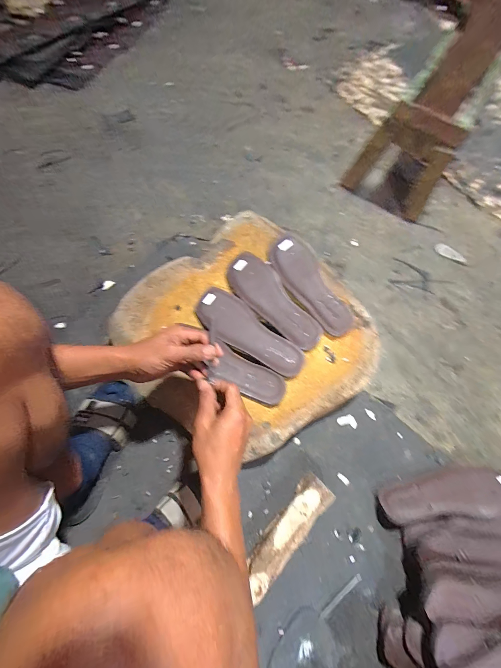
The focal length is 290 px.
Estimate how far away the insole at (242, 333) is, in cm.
59.4
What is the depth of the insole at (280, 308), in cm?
61.4
